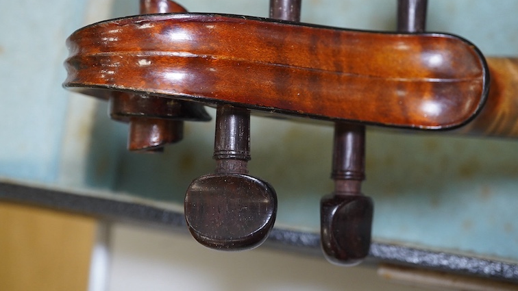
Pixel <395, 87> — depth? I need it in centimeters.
26.5 centimeters.
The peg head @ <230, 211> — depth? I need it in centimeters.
24.8 centimeters.
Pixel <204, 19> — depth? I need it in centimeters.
25.0 centimeters.
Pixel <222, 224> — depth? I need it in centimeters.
24.8 centimeters.
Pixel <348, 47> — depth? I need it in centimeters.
26.4 centimeters.
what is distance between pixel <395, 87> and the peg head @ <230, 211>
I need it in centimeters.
5.6 centimeters.
